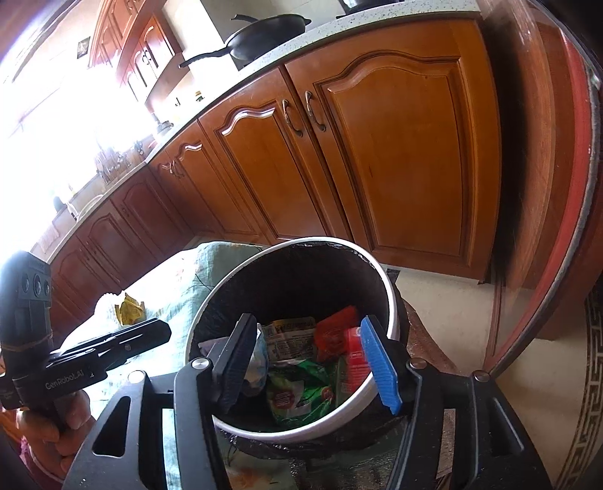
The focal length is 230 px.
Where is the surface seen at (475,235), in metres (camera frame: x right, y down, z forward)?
(0.436, -0.060, 0.480)

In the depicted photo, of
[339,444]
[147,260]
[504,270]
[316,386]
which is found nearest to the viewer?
[339,444]

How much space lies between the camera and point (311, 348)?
0.888 feet

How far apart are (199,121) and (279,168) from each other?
1.296ft

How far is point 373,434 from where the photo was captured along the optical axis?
0.126 meters

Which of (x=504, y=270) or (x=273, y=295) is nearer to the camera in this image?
(x=273, y=295)

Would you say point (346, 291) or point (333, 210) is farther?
point (333, 210)

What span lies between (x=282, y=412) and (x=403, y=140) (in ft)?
1.736

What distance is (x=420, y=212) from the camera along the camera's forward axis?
0.545 metres

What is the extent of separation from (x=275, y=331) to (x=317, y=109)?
0.491 meters

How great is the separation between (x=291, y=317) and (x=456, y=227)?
0.488 m

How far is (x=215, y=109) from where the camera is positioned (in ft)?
2.029

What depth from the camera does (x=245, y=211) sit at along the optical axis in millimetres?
1004

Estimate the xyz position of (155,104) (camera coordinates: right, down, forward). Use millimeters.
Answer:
(-1306, -1333, 1359)

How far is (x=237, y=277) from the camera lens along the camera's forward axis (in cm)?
25.7

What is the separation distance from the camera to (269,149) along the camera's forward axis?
65.1 centimetres

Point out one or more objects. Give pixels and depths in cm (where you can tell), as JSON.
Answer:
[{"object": "patterned rug", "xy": [588, 395]}, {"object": "green wrapper", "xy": [301, 392], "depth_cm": 21.3}, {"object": "pan", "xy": [263, 36]}]

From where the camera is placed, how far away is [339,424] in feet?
0.378
